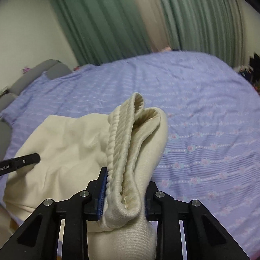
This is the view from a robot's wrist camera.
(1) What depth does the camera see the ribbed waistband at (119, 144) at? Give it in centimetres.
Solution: 10.5
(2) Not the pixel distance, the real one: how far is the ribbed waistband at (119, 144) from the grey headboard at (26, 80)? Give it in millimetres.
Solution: 1507
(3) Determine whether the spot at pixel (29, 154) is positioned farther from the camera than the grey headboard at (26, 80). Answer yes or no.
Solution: No.
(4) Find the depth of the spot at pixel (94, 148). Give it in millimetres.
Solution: 168
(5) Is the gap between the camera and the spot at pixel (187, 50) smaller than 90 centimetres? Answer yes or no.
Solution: No.
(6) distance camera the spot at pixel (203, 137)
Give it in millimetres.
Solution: 356
